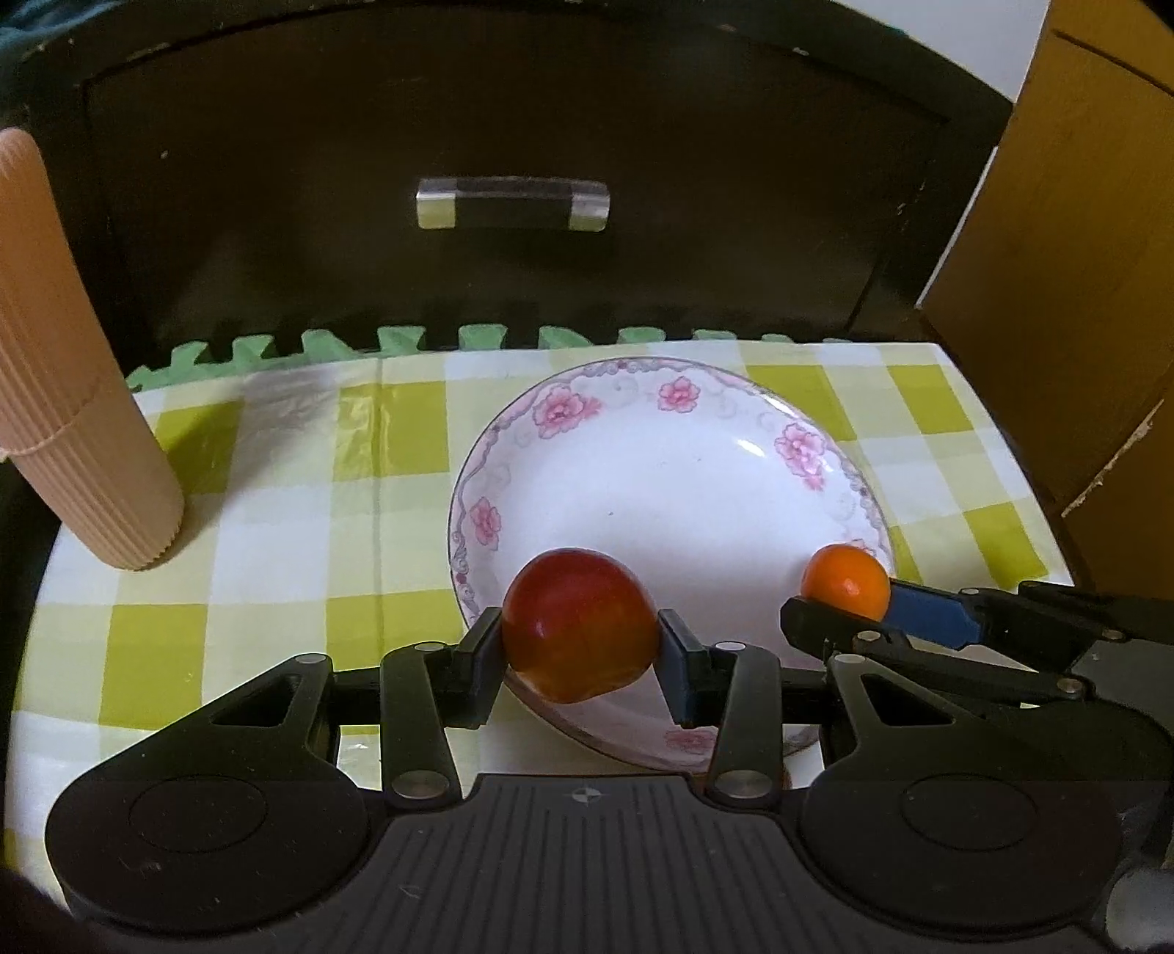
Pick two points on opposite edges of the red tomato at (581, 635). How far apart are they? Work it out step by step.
Physical size ~ 3.8 cm
Endpoints: (553, 550), (601, 694)
Apparent size = sqrt((601 - 553)**2 + (694 - 550)**2) = 152 px
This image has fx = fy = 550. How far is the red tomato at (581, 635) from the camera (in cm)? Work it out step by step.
Distance from the camera = focal length * physical size / apparent size = 550 * 3.8 / 152 = 13.8 cm
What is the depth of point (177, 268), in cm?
22.4
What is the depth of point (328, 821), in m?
0.05
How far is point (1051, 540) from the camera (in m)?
0.27
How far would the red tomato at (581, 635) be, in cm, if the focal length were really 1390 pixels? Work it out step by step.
Distance from the camera = focal length * physical size / apparent size = 1390 * 3.8 / 152 = 34.8 cm
